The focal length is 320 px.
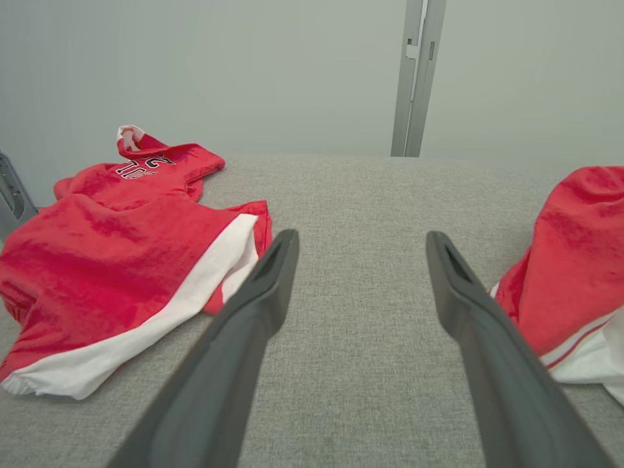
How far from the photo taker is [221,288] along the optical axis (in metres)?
0.23

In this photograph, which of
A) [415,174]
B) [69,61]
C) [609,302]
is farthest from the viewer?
[69,61]

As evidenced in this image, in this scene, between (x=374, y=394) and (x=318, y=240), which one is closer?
(x=374, y=394)

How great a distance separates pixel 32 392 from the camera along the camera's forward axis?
0.20 metres

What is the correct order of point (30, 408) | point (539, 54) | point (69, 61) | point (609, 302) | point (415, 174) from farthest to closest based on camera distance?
1. point (69, 61)
2. point (539, 54)
3. point (415, 174)
4. point (30, 408)
5. point (609, 302)

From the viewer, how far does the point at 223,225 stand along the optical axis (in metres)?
0.25

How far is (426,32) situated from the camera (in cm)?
60.8

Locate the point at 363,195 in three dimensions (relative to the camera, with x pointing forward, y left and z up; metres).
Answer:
(0.346, -0.058, 0.043)

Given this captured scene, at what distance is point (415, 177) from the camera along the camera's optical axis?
386 millimetres

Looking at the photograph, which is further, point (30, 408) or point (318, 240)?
point (318, 240)

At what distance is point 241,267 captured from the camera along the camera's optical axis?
24.6cm

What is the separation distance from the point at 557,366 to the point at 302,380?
0.15 meters

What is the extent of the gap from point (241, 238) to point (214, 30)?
0.61 m

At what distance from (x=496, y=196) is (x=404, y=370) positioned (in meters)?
0.25

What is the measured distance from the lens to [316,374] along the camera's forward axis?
192 millimetres

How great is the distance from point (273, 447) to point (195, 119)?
29.93 inches

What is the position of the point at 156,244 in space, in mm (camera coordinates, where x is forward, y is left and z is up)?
(224, 103, -6)

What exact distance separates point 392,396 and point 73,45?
2.991 feet

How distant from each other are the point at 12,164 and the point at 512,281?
115.3cm

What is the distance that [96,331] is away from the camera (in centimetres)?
20.0

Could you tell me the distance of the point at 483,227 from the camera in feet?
0.95

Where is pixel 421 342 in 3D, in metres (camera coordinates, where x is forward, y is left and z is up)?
(0.201, -0.072, -0.071)

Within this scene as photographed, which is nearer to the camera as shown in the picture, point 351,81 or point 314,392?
point 314,392
